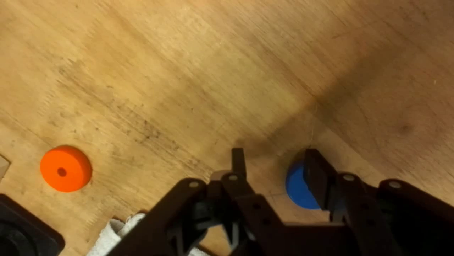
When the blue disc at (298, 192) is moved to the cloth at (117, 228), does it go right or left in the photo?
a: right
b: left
b: left
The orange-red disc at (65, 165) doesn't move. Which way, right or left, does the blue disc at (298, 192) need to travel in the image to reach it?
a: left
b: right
a: left
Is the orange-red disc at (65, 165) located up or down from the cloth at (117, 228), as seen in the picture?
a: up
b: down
a: up
